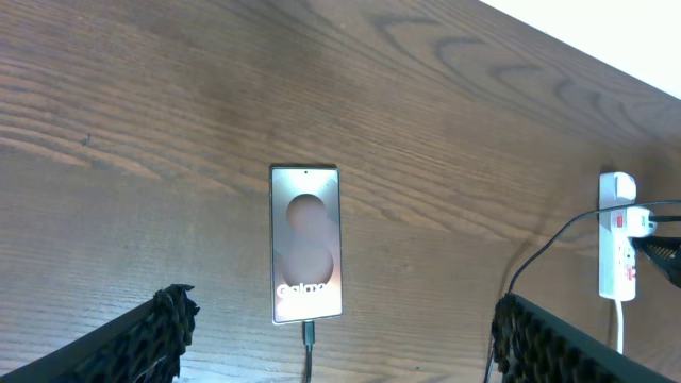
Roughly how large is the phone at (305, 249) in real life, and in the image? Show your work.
Physical span ≈ 16.6 cm
Endpoints: (304, 165), (307, 320)
Apparent span = √((307 − 304)² + (320 − 165)²) = 155 px
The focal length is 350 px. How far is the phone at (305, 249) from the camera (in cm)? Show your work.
Depth = focal length × physical span / apparent span = 350 × 16.6 / 155 = 37.5 cm
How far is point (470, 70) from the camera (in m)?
0.49
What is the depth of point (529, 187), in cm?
51.7
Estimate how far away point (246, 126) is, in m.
0.37
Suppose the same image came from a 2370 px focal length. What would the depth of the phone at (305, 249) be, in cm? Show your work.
Depth = focal length × physical span / apparent span = 2370 × 16.6 / 155 = 253.8 cm
